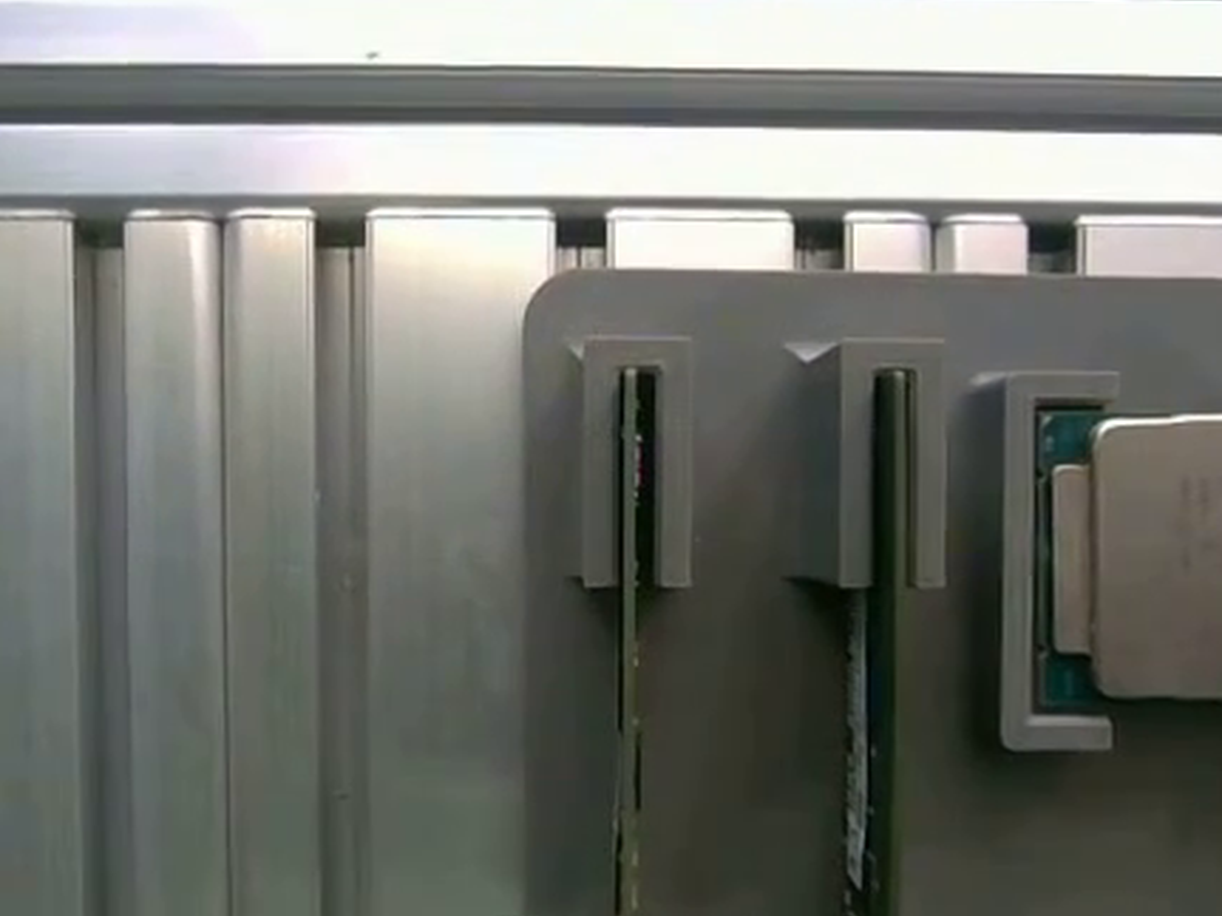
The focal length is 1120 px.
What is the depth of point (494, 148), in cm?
18.6
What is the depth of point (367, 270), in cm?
18.4
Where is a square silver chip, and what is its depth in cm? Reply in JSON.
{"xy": [1214, 509], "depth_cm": 16.8}
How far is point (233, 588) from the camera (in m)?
0.185
